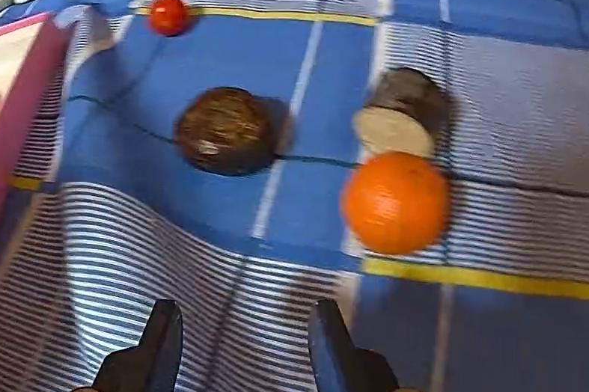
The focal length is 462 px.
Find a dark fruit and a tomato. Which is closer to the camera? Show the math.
Dark fruit: at (226, 131), depth ≈ 19.6 cm
Tomato: at (169, 14), depth ≈ 26.6 cm
Depths: 19.6 < 26.6
Closer to the camera: dark fruit
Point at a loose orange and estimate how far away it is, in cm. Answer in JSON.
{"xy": [396, 200], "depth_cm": 15.0}
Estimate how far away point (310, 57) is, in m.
0.244
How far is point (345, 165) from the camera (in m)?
0.200
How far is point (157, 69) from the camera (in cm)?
26.4
